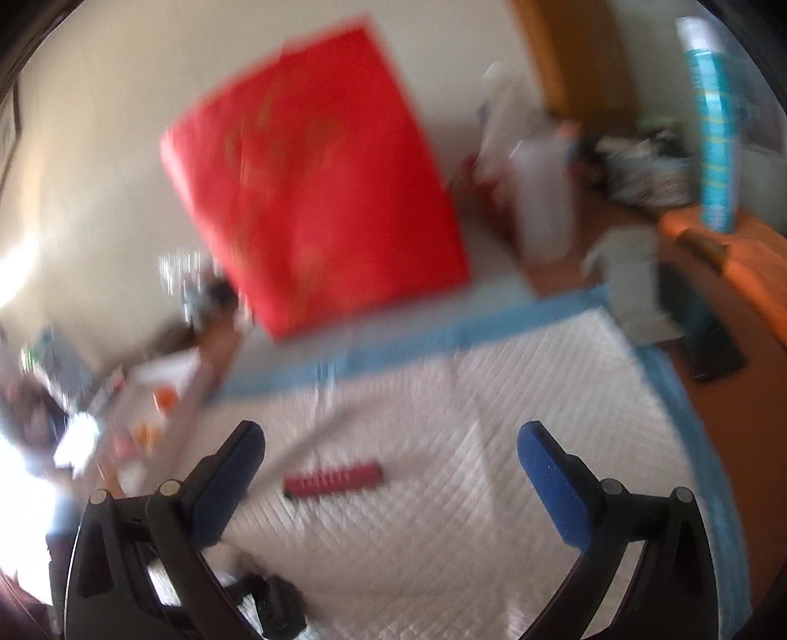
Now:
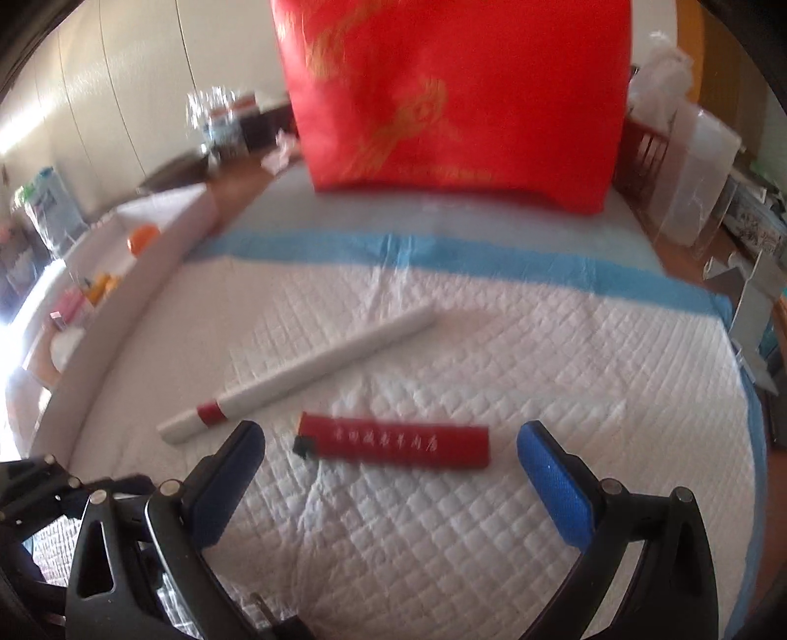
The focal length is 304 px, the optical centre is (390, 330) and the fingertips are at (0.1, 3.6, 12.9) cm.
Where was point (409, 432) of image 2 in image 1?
[336, 473]
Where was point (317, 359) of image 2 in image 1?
[289, 449]
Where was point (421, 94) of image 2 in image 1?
[307, 260]
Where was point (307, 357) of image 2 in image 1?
[284, 450]
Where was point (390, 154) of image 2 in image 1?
[307, 305]
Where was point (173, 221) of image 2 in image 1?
[186, 384]
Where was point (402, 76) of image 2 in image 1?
[292, 253]
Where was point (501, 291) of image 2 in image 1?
[390, 378]
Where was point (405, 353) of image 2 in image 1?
[335, 433]
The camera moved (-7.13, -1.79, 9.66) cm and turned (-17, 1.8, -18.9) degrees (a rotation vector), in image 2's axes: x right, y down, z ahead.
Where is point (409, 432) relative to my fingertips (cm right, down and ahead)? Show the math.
Match in image 1: (336, 473)
Lens distortion: too large to triangulate
Depth ≈ 11.1 cm
Right of the camera ≈ 0.7 cm
Down from the camera ≈ 3.9 cm
Offset = (right, down, depth) - fingertips = (0.7, 3.9, 11.1) - (0.1, 3.6, 12.9) = (0.6, 0.3, -1.8) cm
Between the fingers? yes
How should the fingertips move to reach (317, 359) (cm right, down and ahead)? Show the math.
Match in image 1: (289, 449)
Lens distortion: too large to triangulate
Depth ≈ 13.6 cm
Right of the camera = (x - centre x) * depth / focal length = (317 - 390) * 13.6 / 304 = -3.3 cm
Down from the camera = (y - centre y) * depth / focal length = (359 - 330) * 13.6 / 304 = 1.3 cm
Offset = (right, down, depth) - fingertips = (-3.3, 1.3, 13.6) - (0.1, 3.6, 12.9) = (-3.4, -2.3, 0.7) cm
Between the fingers? no
